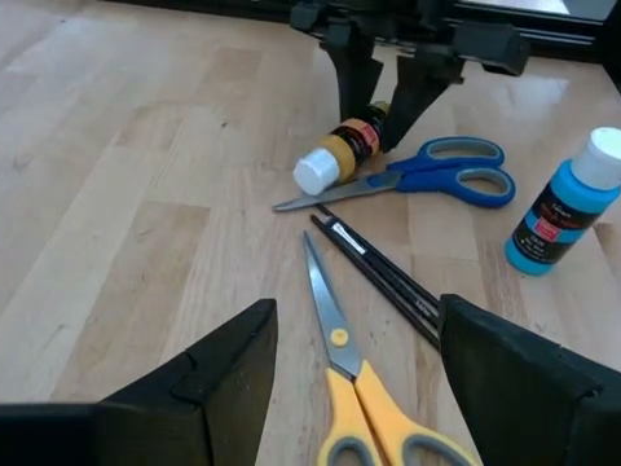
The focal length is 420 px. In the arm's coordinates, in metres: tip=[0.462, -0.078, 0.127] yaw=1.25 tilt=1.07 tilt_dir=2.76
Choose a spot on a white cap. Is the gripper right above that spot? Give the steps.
White cap: at (607, 161)
Spot straight below the gripper: (309, 447)
Offset right in the image ≈ 0.139 m
Offset up in the image ≈ 0.108 m
Image right, in the arm's axes = (cos(yaw), sin(yaw)) = (cos(1.25), sin(1.25)) = (0.315, 0.949)
Image up, in the arm's axes = (-sin(yaw), cos(yaw)) = (-0.949, 0.315)
Move = offset right × image right + offset up × image up = 0.139 × (0.315, 0.949) + 0.108 × (-0.949, 0.315) = (-0.059, 0.166) m
Goal = tip + move = (0.462, -0.078) + (-0.059, 0.166) = (0.403, 0.088) m
Length of the move = √((-0.059)² + 0.166²) = 0.176 m
Lined up (within 0.02 m)? 0.176 ≥ 0.02, so no
